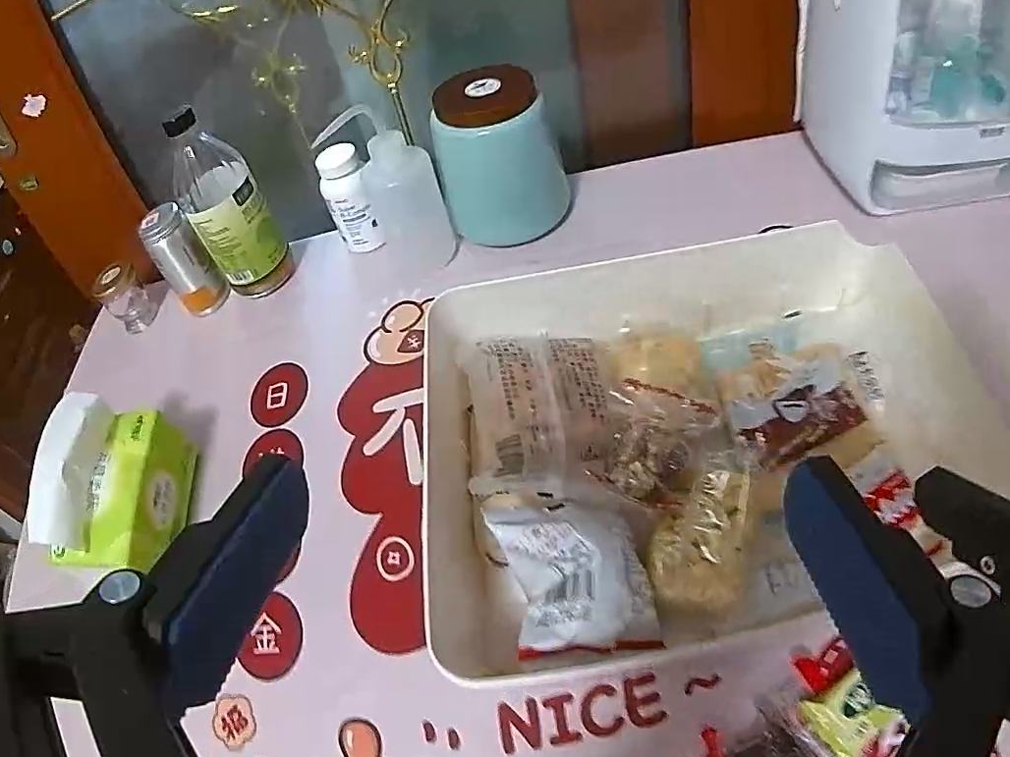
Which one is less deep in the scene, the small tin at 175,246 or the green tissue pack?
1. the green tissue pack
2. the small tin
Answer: 1
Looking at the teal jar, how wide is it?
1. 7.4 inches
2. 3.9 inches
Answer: 2
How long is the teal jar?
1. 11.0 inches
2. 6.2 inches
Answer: 2
